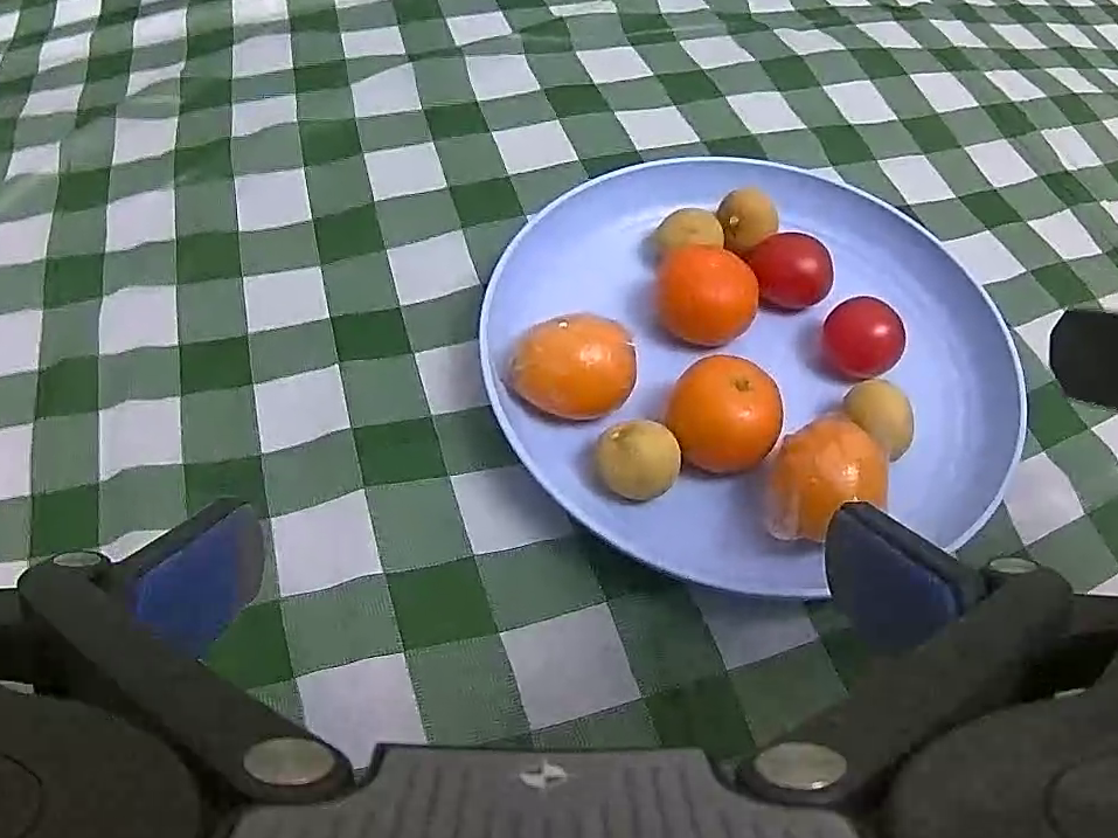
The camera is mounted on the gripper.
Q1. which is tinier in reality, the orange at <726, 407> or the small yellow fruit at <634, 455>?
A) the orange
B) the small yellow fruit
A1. B) the small yellow fruit

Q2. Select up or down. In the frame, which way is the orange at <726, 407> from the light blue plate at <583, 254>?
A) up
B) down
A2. B) down

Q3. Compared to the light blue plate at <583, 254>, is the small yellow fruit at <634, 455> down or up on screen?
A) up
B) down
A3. B) down

